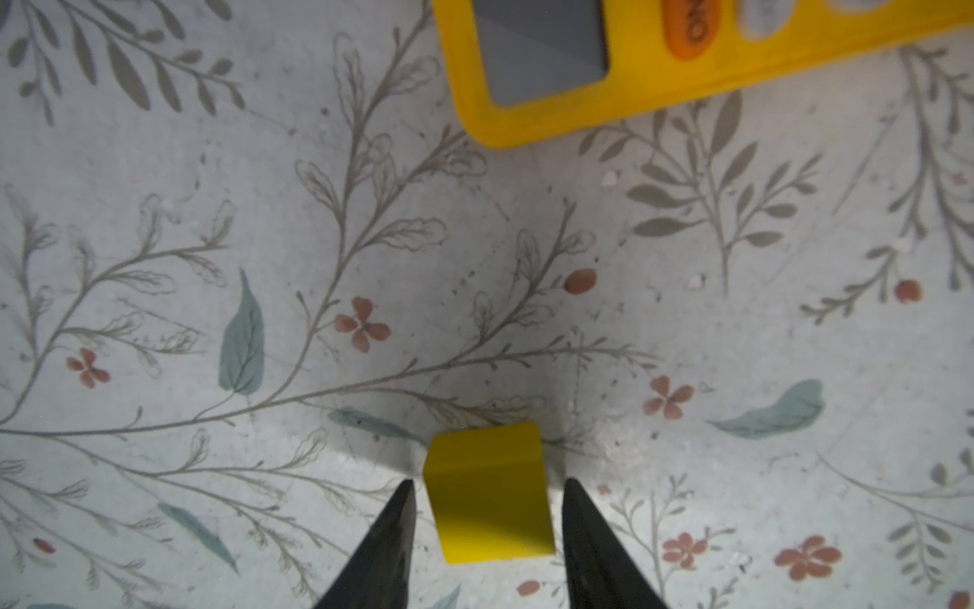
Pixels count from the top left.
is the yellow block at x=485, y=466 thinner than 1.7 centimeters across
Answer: No
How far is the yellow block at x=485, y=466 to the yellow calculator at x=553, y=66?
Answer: approx 8.1 centimeters
